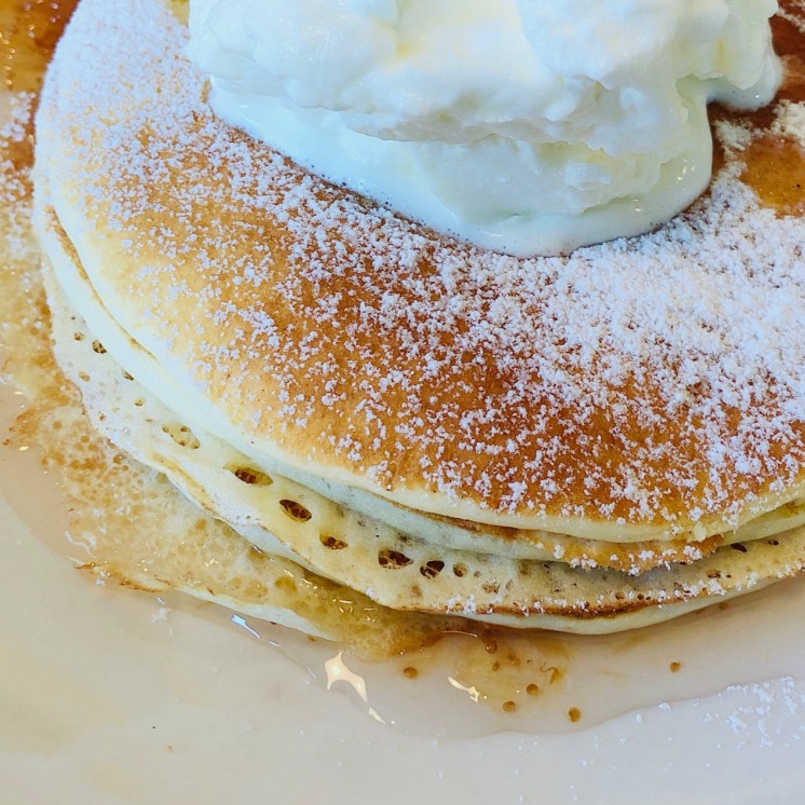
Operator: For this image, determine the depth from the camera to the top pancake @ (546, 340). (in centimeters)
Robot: 19.4 centimeters
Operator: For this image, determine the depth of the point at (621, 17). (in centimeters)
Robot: 18.2 centimeters
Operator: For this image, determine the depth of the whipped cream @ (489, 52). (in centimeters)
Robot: 18.4 centimeters
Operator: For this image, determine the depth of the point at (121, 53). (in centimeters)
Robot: 22.3 centimeters
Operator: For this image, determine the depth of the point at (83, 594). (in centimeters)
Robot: 20.6 centimeters
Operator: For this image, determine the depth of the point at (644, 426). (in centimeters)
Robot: 18.8 centimeters
